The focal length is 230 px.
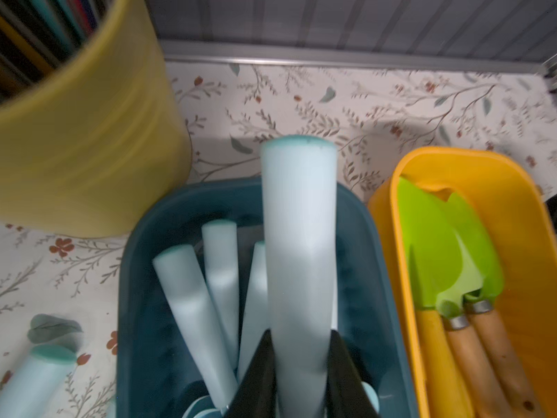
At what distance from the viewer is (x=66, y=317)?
18.6cm

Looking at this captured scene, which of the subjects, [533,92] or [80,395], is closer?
[80,395]

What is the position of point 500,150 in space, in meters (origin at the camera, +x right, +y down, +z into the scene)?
(0.301, -0.074, 0.291)

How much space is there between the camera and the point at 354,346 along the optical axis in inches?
7.52

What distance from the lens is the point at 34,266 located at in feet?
0.62

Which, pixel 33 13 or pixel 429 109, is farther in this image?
pixel 429 109

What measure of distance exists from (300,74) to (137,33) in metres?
0.22

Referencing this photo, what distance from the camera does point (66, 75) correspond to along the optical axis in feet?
0.21

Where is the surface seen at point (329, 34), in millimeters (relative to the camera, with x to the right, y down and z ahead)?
(65, -207, 291)

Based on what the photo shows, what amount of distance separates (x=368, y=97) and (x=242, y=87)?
0.492 ft

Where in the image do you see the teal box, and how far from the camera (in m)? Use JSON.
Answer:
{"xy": [139, 289], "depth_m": 0.144}

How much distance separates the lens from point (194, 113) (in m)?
0.24

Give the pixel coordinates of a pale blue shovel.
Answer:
(298,234)

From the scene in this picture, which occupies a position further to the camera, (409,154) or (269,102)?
(269,102)

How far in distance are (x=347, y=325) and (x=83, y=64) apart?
216 millimetres

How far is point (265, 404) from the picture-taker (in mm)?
66

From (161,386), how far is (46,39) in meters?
0.18

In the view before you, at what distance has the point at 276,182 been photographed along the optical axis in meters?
0.07

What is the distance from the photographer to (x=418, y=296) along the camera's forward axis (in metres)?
0.19
